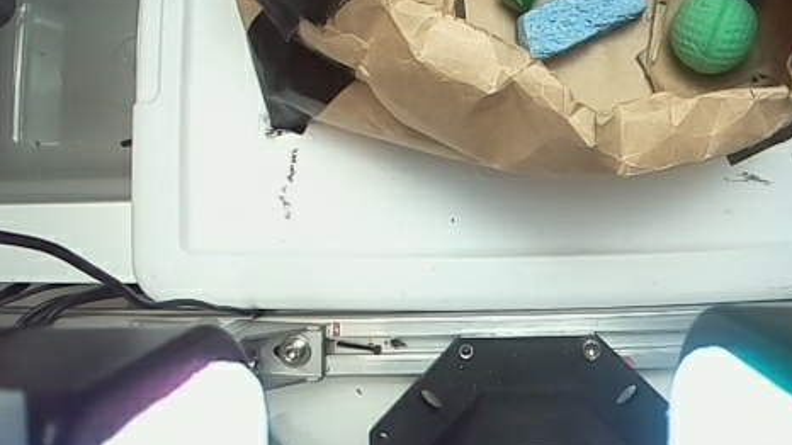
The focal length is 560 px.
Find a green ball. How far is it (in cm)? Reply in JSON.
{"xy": [716, 26], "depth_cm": 25.2}
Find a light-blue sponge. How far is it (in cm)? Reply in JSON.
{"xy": [605, 0], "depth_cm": 27.6}
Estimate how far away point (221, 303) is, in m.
0.276
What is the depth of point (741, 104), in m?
0.189
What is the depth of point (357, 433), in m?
0.277
